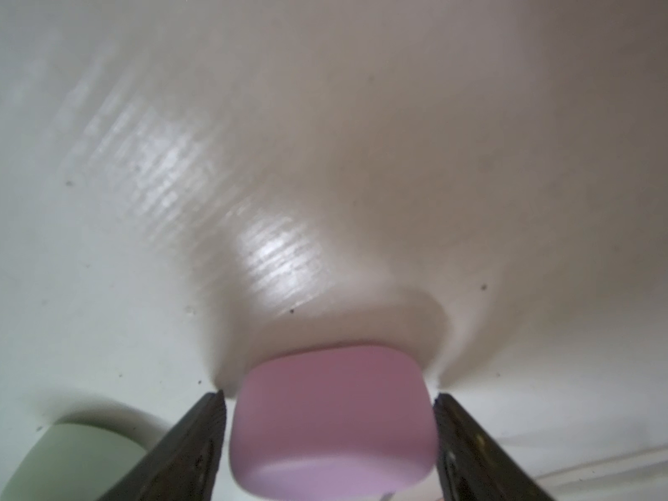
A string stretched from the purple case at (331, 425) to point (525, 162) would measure 69 millimeters.
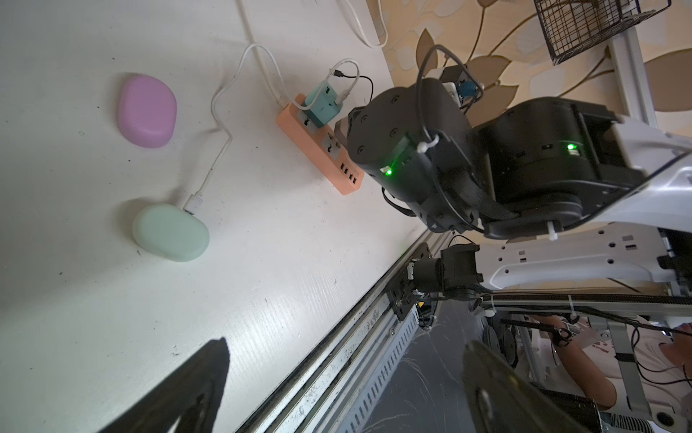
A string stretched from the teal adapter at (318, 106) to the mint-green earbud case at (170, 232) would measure 223 millimeters.
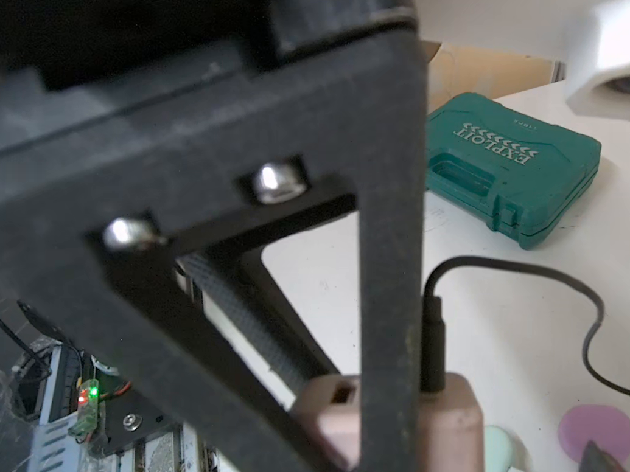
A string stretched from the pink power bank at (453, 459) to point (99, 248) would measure 70 millimeters.
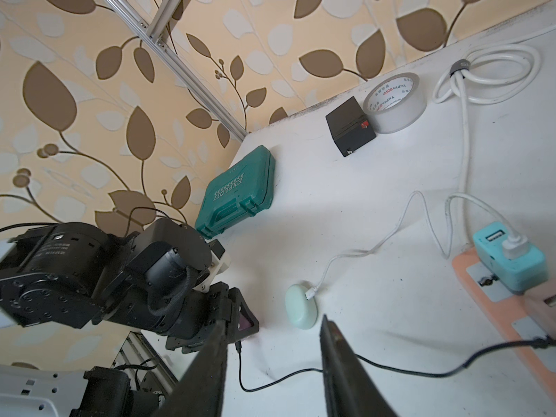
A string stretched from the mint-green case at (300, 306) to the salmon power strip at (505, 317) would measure 214 millimeters.
